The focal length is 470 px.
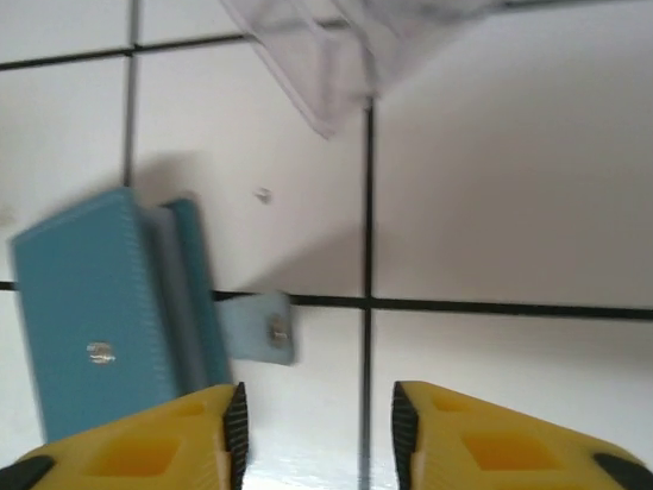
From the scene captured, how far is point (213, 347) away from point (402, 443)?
0.338 ft

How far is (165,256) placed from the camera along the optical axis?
0.541 feet

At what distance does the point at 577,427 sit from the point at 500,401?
0.023m

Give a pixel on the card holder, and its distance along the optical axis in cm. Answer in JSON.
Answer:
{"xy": [107, 312], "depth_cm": 15.6}

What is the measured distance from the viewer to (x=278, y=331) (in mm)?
171

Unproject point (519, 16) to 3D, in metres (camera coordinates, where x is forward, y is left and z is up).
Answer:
(0.155, -0.064, 0.076)

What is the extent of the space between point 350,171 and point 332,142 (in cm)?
1.3

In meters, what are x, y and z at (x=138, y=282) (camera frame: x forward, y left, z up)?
(0.151, 0.061, -0.012)

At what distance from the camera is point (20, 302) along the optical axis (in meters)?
0.179

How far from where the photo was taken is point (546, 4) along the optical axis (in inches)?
6.01

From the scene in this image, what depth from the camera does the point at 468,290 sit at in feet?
0.511

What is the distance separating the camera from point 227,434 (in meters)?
0.077

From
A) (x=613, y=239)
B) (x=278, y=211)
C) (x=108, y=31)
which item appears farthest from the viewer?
(x=108, y=31)

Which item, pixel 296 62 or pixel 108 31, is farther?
pixel 108 31

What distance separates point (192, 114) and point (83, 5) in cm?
7.7

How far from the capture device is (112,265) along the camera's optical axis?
0.509 feet

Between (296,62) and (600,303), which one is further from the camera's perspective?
(296,62)

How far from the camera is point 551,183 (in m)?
0.151
